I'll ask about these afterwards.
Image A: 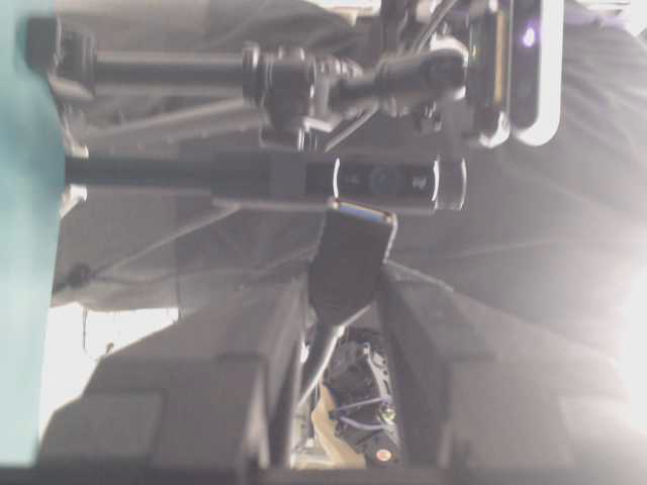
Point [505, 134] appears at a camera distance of 0.395 m.
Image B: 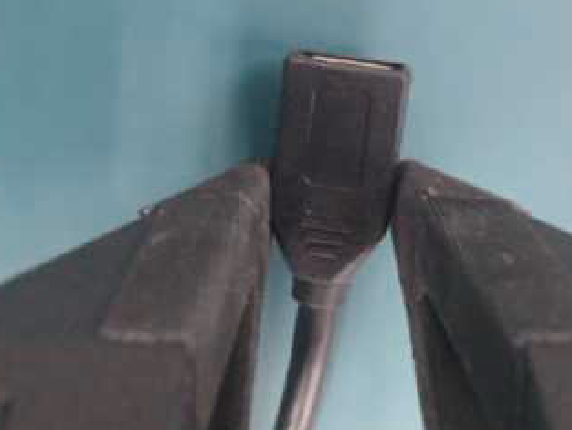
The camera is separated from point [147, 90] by 0.168 m.
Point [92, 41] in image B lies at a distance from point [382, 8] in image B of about 0.042 m.
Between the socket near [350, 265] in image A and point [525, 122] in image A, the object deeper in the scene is point [525, 122] in image A.
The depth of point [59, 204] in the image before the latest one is 0.412 m.
